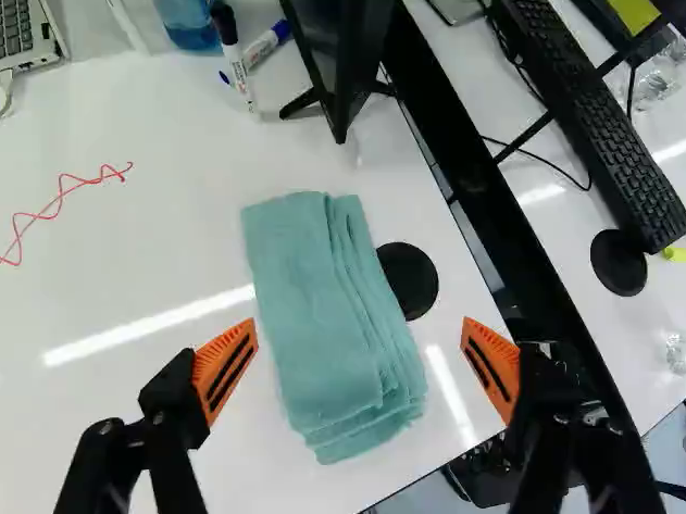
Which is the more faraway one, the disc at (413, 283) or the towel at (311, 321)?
the disc
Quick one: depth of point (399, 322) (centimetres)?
25.2 centimetres
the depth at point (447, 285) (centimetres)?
29.5 centimetres
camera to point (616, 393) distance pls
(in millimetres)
277 millimetres
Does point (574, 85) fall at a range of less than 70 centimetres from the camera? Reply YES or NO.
YES
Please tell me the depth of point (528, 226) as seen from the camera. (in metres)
0.318 metres
